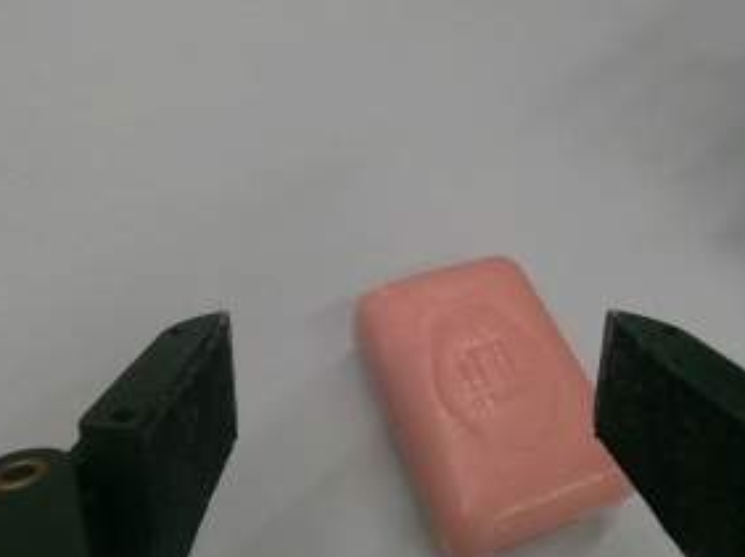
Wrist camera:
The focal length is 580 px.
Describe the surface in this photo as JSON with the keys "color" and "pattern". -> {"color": "white or light grey", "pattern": "plain"}
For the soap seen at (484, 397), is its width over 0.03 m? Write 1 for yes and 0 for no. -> 1
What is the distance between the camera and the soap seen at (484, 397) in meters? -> 0.145 m
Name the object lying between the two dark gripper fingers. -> A pink bar of soap
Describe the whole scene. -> A pink bar of soap with rounded edges and an oval stamped mark lies on a plain white or light grey surface. Two dark gripper fingers reach in from the lower left and lower right, on either side of the soap. The rest of the surface is empty, with some soft shadows.
